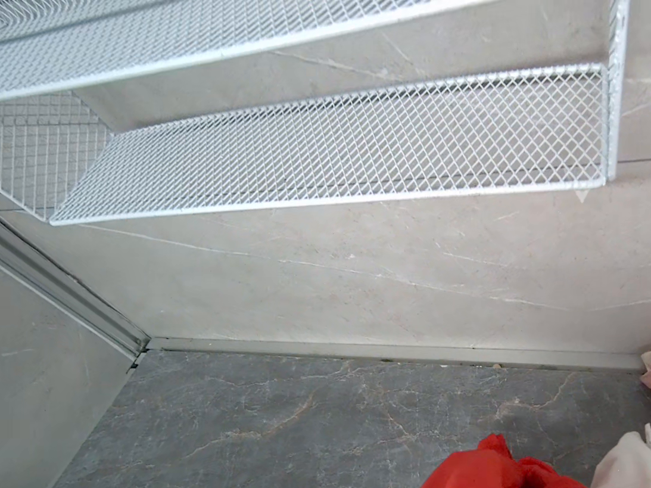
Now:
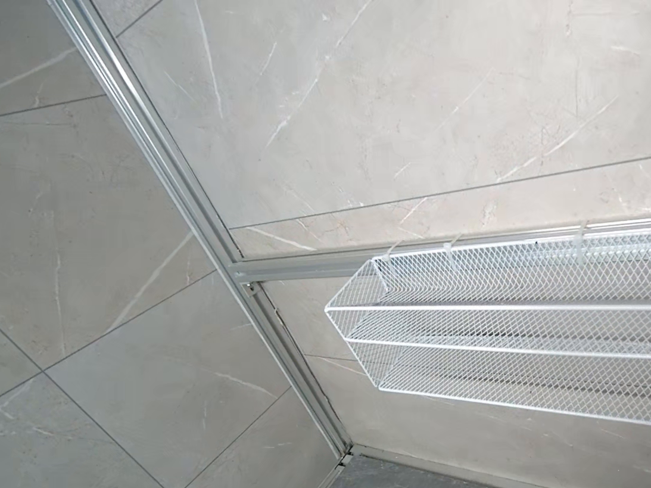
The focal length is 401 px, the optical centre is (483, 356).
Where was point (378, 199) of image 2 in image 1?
out of view
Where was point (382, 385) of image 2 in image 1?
[56, 217]
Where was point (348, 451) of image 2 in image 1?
[143, 348]
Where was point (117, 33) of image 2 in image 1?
out of view
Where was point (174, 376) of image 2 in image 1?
out of view
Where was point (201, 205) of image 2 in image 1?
out of view
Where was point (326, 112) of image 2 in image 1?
out of view
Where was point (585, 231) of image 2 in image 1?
out of view
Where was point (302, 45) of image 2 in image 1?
out of view
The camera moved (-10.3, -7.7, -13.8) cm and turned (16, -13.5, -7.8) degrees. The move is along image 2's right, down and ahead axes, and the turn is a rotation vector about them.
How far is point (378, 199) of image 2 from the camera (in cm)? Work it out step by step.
Match in image 1: out of view, so can't triangulate
Depth ≈ 50.1 cm
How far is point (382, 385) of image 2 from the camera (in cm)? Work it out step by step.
Match in image 1: (56, 217)
Lens distortion: small, but non-square pixels can throw off triangulation
Depth ≈ 54.1 cm
